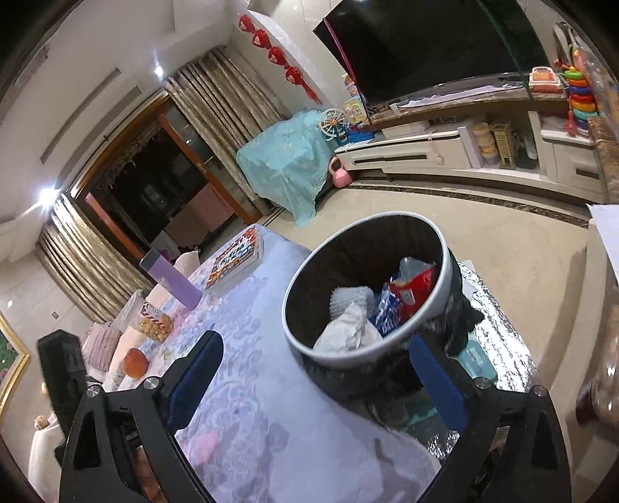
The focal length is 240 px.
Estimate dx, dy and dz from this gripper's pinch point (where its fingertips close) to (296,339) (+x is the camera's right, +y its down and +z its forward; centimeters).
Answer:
(-1.9, 3.9, 10.5)

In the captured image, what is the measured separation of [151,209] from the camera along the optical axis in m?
3.023

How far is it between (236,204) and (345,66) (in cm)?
207.3

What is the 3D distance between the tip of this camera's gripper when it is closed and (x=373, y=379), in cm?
8.4

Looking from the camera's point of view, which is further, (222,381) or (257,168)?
(257,168)

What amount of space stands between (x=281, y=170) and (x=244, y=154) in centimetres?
79.3

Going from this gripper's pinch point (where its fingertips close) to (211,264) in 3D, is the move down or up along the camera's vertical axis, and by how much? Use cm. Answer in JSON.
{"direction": "up", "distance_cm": 3.9}

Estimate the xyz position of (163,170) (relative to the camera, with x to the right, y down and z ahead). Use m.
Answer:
(-2.278, -1.444, 2.858)

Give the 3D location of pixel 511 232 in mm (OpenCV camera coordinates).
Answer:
(748, -126, 667)

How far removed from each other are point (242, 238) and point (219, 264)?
0.307 feet

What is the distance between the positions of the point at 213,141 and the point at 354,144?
163.3cm

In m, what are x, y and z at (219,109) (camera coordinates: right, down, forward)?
(-1.072, -1.767, 2.117)

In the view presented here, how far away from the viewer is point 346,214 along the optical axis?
160.7 cm

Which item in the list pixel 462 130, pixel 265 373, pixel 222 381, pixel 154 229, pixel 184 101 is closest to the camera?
pixel 265 373

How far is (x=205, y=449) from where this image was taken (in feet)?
0.691

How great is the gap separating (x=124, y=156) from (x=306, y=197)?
2.819 metres

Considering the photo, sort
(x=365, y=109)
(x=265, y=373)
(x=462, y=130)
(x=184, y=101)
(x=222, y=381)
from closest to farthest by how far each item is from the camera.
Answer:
(x=265, y=373) → (x=222, y=381) → (x=462, y=130) → (x=365, y=109) → (x=184, y=101)

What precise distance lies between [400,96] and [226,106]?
2.038 meters

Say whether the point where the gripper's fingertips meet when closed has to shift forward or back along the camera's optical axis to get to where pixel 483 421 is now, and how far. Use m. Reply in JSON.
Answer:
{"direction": "back", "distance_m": 0.082}

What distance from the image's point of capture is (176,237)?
3.470 m

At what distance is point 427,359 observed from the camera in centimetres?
8.9

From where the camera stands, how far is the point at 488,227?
76.1 cm

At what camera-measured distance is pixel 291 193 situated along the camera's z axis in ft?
6.043

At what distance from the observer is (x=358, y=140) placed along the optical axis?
1.554 meters

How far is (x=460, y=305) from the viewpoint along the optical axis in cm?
16.5

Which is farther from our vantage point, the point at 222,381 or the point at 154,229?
the point at 154,229

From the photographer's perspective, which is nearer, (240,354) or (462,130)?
(240,354)
